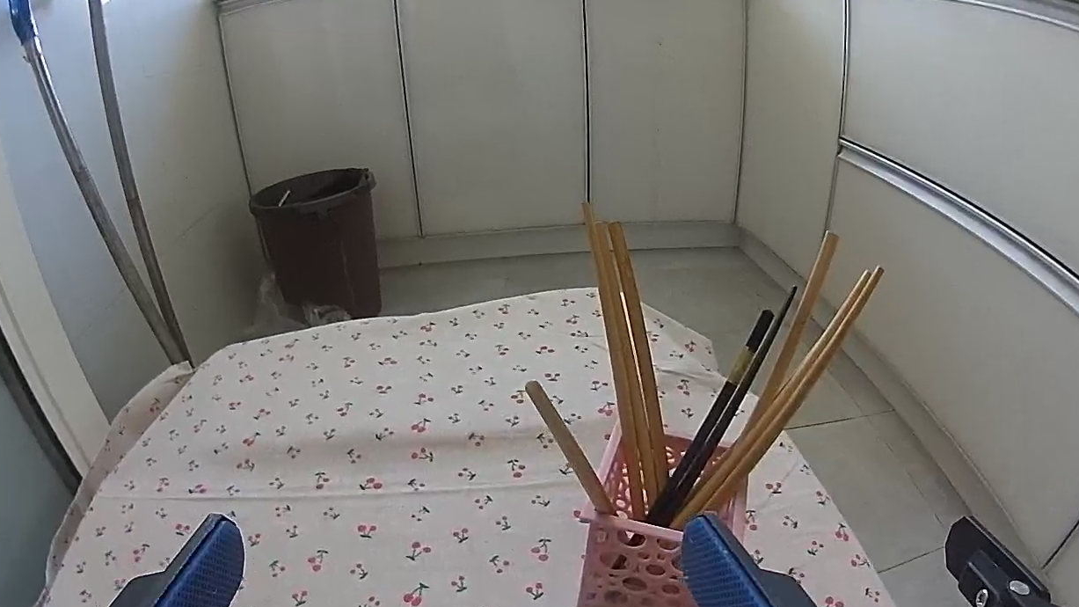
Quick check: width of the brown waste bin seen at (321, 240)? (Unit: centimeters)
22.3 centimeters
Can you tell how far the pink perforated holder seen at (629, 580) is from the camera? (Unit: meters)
0.255 meters
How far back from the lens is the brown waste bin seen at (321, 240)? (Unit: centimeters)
96.9 centimeters
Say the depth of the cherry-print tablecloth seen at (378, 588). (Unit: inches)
12.8 inches
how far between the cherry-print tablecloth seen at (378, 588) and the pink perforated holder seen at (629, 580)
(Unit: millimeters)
160 millimeters
